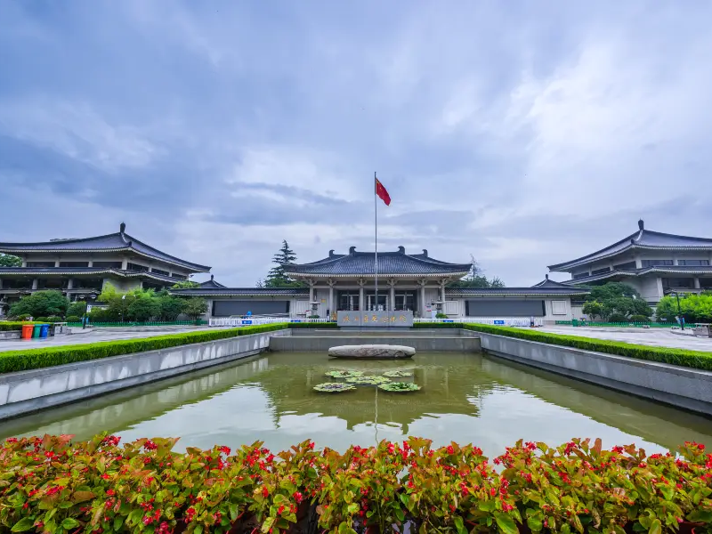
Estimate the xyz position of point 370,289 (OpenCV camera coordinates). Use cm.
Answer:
(126, 188, 2664)

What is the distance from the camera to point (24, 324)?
1380 centimetres

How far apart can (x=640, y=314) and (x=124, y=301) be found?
120 feet

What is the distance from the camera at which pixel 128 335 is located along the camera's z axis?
50.0ft

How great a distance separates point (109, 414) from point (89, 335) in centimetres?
1291

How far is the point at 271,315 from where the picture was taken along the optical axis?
87.2 feet

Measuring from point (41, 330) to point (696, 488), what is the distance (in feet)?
63.5

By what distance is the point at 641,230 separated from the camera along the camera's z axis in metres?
31.0

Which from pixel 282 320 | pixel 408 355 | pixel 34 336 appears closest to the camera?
pixel 408 355

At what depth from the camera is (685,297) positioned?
897 inches

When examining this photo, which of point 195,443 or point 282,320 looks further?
point 282,320

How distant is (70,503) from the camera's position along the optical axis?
1625mm

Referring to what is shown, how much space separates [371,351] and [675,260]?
33.2 meters

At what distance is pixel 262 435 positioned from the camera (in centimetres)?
429

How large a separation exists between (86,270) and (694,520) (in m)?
37.1

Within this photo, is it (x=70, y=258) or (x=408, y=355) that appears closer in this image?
(x=408, y=355)

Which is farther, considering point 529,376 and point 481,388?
point 529,376

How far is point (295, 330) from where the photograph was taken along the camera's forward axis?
1831cm

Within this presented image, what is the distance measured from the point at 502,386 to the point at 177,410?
620 cm

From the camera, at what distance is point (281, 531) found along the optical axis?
1.65 metres

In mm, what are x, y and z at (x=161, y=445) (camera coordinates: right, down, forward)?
(-1160, 1075, 2044)

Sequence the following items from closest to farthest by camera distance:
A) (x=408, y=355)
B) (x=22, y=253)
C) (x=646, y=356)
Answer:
(x=646, y=356) < (x=408, y=355) < (x=22, y=253)

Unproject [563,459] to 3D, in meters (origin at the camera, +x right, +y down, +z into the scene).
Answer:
(1.21, 1.12, 1.87)
